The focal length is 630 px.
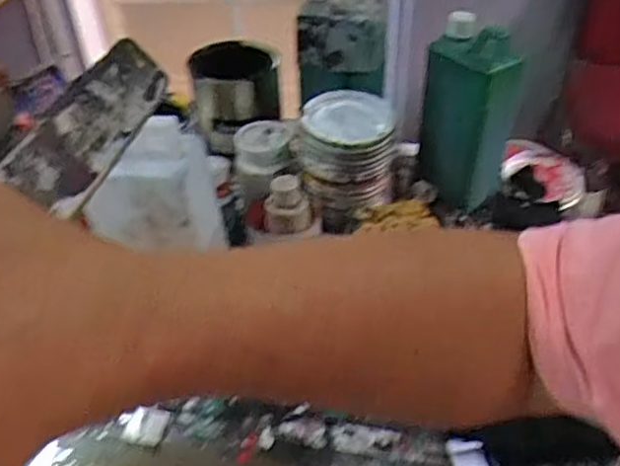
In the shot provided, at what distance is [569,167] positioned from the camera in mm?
799

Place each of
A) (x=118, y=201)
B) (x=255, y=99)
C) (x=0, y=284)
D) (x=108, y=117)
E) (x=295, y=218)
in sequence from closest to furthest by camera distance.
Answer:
(x=0, y=284) → (x=108, y=117) → (x=118, y=201) → (x=295, y=218) → (x=255, y=99)

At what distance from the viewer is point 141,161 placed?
1.591 feet

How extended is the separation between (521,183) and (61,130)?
666 mm

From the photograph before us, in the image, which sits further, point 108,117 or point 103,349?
point 108,117

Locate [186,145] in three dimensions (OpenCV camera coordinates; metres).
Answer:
(-0.098, -0.069, 0.500)

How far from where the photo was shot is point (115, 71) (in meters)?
0.273

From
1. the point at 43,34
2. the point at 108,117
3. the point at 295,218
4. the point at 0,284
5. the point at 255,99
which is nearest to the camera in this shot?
the point at 0,284

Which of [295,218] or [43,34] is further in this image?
[43,34]

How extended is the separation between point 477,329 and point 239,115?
0.510m

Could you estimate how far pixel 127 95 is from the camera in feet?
0.898

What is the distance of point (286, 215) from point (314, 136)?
0.284ft

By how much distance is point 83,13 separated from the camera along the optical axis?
2.075 meters

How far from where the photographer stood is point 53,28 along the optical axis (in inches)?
77.18

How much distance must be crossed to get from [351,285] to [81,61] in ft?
6.854

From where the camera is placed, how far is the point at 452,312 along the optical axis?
0.920 ft

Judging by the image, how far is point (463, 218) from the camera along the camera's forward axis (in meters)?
0.732

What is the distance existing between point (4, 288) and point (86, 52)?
7.106 ft

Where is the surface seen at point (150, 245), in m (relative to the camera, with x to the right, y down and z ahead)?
(-0.134, 0.010, 0.527)

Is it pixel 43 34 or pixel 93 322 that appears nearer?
pixel 93 322

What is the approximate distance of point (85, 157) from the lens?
0.798ft

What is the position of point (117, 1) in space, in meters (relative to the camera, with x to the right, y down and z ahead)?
(-0.652, -0.784, 2.135)

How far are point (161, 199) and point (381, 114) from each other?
0.993ft
